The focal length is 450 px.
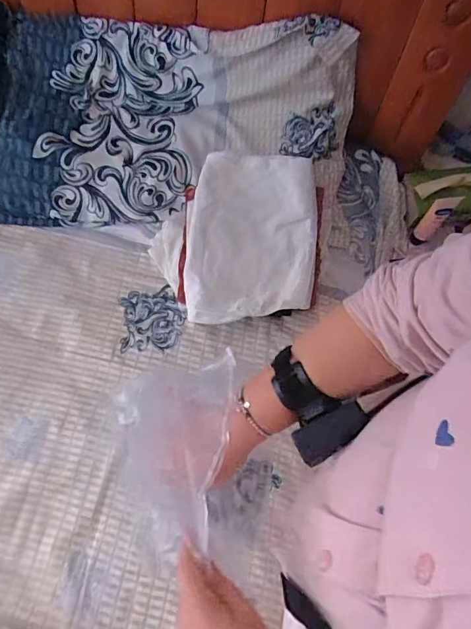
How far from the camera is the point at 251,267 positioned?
2.485 ft

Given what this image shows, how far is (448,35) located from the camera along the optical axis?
0.735 metres

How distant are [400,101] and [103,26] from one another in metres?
0.596

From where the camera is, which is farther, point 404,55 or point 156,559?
point 404,55

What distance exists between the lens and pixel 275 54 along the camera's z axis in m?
0.763

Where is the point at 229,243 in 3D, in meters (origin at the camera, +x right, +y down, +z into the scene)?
(-0.011, -0.122, 0.756)

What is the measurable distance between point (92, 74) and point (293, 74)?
1.345 ft

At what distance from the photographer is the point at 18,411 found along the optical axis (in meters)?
0.753

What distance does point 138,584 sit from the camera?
2.172 ft

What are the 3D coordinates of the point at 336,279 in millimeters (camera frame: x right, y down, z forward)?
(189, -67, 842)

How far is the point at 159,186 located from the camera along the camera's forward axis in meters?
0.862

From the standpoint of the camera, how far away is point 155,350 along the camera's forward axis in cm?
79.9

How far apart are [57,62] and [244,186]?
0.472 m

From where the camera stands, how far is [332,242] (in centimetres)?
86.8

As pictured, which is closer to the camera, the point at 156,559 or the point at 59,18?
the point at 156,559

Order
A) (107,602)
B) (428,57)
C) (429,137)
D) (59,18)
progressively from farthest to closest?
(429,137), (59,18), (428,57), (107,602)

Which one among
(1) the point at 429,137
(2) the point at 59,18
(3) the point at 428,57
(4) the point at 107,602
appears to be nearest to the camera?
(4) the point at 107,602

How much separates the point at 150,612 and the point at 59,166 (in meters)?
0.756

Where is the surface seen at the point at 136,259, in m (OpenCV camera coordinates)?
(-0.191, -0.106, 0.862)

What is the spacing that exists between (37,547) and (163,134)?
2.439 ft

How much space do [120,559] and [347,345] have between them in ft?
1.616

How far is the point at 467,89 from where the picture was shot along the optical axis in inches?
34.27
